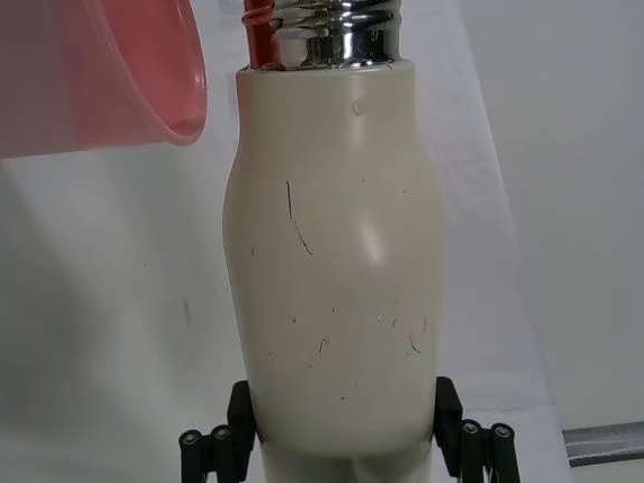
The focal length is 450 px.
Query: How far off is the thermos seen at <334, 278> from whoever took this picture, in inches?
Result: ~4.6 inches
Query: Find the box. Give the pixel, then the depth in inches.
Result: can't see any box
